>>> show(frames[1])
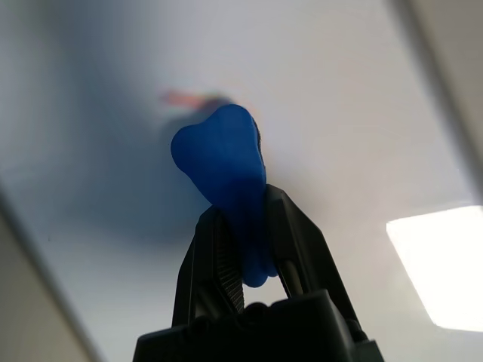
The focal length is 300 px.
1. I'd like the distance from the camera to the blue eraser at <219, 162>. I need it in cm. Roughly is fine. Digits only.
12
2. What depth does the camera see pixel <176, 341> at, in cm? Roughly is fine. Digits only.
7
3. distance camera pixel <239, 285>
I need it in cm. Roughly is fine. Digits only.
11
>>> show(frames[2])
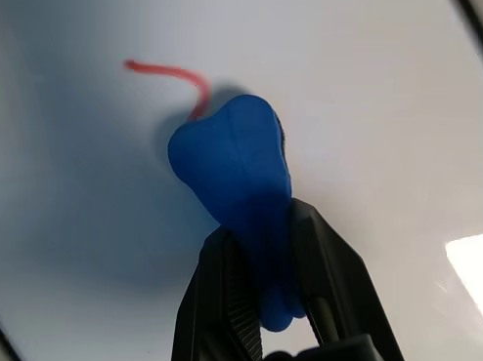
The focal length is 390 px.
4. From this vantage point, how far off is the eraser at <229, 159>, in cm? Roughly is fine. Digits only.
12
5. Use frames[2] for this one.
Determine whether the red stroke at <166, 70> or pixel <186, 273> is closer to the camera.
red stroke at <166, 70>
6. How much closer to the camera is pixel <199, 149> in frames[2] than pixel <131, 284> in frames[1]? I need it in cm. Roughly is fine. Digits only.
5
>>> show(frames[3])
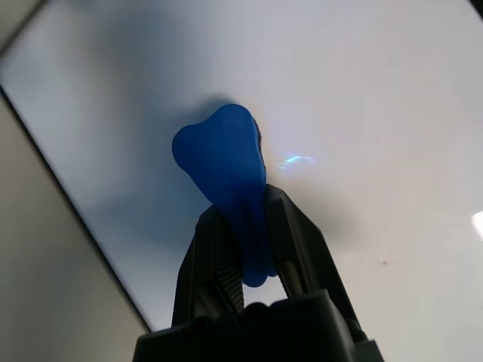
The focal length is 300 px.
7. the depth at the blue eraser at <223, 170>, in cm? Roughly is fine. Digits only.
12
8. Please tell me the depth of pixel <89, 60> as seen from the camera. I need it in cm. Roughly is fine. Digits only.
15
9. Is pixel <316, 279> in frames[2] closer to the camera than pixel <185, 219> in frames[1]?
yep
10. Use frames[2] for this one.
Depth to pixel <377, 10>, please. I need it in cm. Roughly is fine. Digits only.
13
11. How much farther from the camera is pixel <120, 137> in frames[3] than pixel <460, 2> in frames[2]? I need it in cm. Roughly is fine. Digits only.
3
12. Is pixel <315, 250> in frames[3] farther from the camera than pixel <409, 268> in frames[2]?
nope
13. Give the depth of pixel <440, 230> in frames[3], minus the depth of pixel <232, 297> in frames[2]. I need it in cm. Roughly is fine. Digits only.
4
